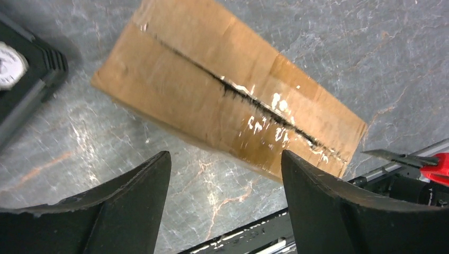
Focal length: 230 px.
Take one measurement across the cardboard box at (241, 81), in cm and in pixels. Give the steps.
Physical span ≈ 7.8 cm
Endpoints: (205, 147), (265, 41)
Span in pixels = √((265 - 205)² + (147 - 41)²) = 122 px
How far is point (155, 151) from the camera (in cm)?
28.7
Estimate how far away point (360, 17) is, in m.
0.414
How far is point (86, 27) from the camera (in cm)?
24.6
